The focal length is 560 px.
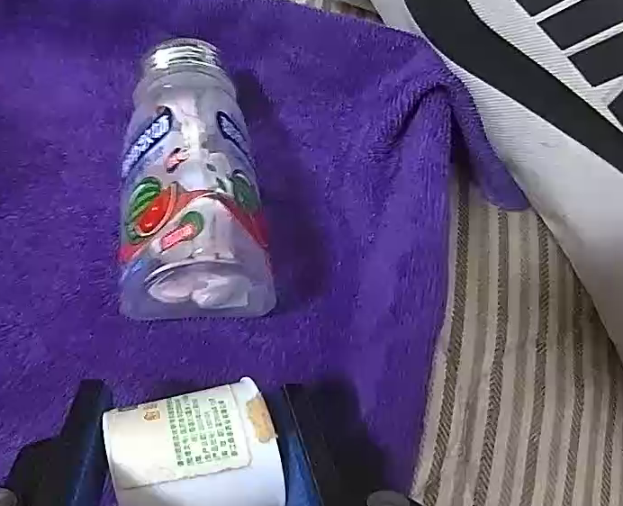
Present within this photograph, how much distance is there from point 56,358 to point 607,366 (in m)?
0.175

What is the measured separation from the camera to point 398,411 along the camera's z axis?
11.4cm

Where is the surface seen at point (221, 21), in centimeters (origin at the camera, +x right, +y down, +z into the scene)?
(-2.7, -7.6, 17.0)

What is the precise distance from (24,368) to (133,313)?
0.034 meters

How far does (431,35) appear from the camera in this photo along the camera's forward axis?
0.535ft

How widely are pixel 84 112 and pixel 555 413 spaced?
7.23 inches

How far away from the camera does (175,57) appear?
5.99 inches

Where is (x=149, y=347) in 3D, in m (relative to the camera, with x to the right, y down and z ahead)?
(-0.042, 0.025, 0.140)

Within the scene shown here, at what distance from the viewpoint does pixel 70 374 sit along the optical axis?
132 mm

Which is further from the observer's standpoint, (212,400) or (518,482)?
(518,482)

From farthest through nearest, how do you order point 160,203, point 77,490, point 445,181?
point 445,181 > point 160,203 > point 77,490

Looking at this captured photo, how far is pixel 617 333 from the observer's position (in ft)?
0.512

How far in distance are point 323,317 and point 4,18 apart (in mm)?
159

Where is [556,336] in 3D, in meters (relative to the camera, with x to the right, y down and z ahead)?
(0.083, 0.027, 0.172)

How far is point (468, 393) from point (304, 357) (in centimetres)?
5.2

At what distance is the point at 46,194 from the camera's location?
6.14 inches

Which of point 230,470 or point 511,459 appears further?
point 511,459

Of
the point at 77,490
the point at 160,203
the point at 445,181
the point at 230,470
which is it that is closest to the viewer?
the point at 77,490

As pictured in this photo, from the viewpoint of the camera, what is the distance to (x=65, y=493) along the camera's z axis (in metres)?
0.071

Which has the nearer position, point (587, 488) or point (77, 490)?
point (77, 490)

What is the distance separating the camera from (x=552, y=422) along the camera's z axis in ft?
0.513

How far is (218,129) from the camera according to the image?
13.6cm

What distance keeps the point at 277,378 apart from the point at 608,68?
118 millimetres
